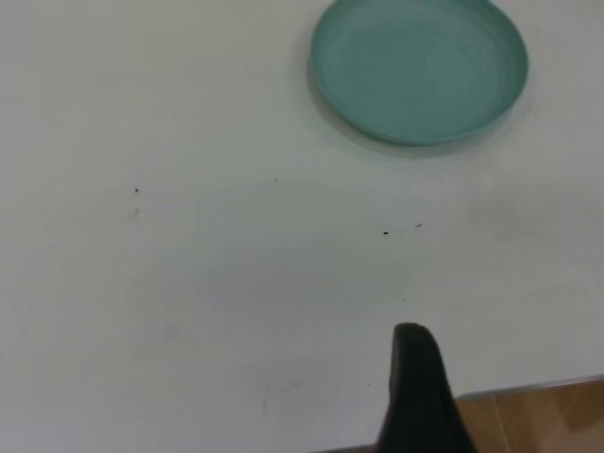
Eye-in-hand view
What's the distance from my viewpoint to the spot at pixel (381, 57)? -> The picture puts the spot at pixel (381, 57) at a depth of 0.545 m.
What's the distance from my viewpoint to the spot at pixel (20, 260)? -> The picture puts the spot at pixel (20, 260) at a depth of 0.459 m.
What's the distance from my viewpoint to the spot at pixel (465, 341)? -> The picture puts the spot at pixel (465, 341) at a depth of 0.433 m.
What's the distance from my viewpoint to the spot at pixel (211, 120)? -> The picture puts the spot at pixel (211, 120) at a depth of 0.517 m.
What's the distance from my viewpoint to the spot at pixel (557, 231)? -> The picture puts the spot at pixel (557, 231) at a depth of 0.471 m.
